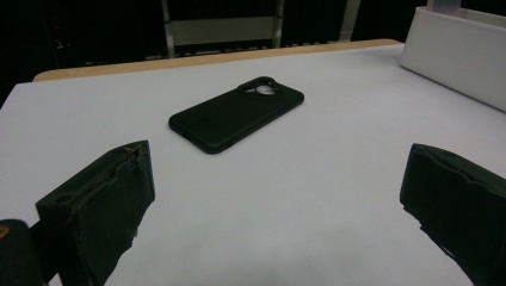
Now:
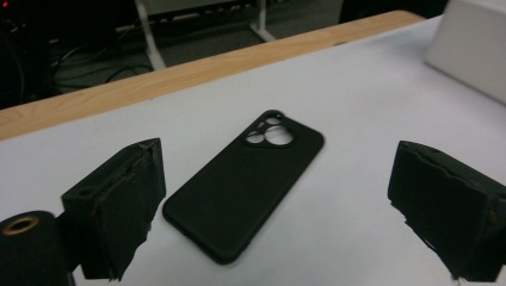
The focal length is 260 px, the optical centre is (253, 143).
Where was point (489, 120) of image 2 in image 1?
[445, 101]
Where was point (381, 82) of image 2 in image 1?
[359, 74]
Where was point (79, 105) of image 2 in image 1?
[113, 71]
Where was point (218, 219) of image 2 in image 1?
[211, 127]
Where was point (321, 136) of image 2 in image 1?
[302, 94]
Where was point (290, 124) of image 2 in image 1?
[277, 85]
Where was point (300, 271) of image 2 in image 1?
[269, 163]
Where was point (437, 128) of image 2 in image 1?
[400, 101]
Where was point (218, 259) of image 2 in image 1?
[207, 147]
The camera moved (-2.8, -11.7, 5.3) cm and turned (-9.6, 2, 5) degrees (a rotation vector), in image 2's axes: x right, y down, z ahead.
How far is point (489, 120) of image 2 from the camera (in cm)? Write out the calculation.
Same point in image 1: (445, 101)
Lens distortion: small
Corrected for the turn = (445, 101) rotated by (9.6, -2, -5) degrees = (434, 39)
Parallax in y = 39 − 120 = -81 px
Pixels from centre = 39 − 143 = -104 px
Depth = (focal length × move down − pixels from centre × move ahead) ÷ parallax = (260 × (-11.7) − (-104) × 5.3) ÷ (-81) = (-3042 − (-551.2)) ÷ (-81) = -2490.8 ÷ (-81) = 30.8 cm
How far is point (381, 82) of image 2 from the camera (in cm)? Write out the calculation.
Same point in image 1: (359, 74)
Lens distortion: small
Corrected for the turn = (359, 74) rotated by (9.6, -2, -5) degrees = (346, 17)
Parallax in y = 17 − 82 = -65 px
Pixels from centre = 17 − 143 = -126 px
Depth = (focal length × move down − pixels from centre × move ahead) ÷ parallax = (260 × (-11.7) − (-126) × 5.3) ÷ (-65) = (-3042 − (-667.8)) ÷ (-65) = -2374.2 ÷ (-65) = 36.5 cm
